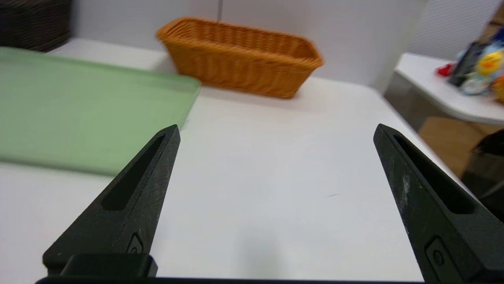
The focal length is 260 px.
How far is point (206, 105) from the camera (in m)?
0.43
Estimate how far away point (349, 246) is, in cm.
24.6
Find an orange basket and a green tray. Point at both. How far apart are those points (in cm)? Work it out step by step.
Orange basket: pixel (242, 58), depth ~ 42.7 cm
Green tray: pixel (84, 109), depth ~ 35.5 cm
Difference across the image ~ 23.7 cm
Depth difference = 42.7 - 35.5 = 7.2 cm
Total distance = sqrt(difference across the image**2 + depth difference**2) = sqrt(23.7**2 + 7.2**2) = 24.8 cm
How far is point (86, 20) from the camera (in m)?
0.58
